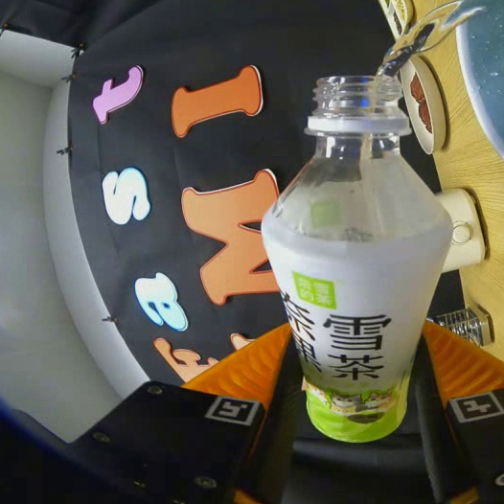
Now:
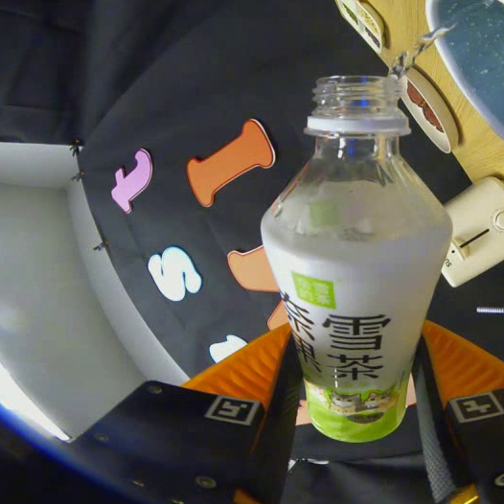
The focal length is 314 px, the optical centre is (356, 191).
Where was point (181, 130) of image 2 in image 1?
[181, 58]
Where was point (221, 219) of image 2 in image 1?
[189, 153]
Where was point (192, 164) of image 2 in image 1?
[179, 92]
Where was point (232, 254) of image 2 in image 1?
[188, 190]
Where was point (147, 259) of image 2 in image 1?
[104, 174]
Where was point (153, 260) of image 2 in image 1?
[110, 176]
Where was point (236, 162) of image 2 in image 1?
[222, 102]
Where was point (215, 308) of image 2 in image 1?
[154, 240]
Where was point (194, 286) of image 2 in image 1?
[140, 213]
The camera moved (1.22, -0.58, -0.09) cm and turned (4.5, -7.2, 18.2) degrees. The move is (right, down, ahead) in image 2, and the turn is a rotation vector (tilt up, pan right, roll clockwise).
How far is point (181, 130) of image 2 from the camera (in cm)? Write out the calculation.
Same point in image 1: (181, 58)
Lens distortion: too large to triangulate
Depth ≈ 80.3 cm
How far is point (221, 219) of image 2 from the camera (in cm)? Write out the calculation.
Same point in image 1: (189, 153)
Lens distortion: too large to triangulate
Depth ≈ 76.5 cm
